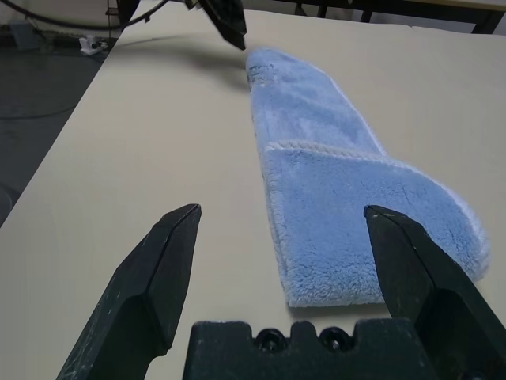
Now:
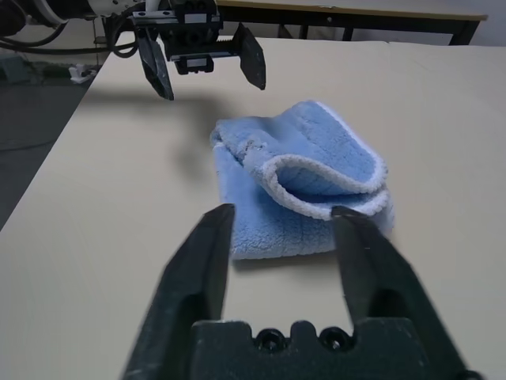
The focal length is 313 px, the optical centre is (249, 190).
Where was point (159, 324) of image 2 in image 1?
on the gripper
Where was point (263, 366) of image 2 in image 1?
on the gripper
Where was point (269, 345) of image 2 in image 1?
on the gripper
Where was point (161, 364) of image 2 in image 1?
on the gripper
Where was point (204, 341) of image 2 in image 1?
on the gripper
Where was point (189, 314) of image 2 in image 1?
on the gripper
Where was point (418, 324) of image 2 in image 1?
on the gripper
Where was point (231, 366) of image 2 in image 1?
on the gripper
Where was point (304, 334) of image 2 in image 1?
on the gripper
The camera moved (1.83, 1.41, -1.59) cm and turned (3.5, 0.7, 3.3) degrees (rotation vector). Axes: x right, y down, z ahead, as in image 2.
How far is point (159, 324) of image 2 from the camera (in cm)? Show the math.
Same point in image 1: it moves with the camera, so can't triangulate
Depth by eye ≈ 7.0 cm
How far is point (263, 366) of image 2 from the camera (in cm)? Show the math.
Same point in image 1: it moves with the camera, so can't triangulate
Depth by eye ≈ 5.8 cm
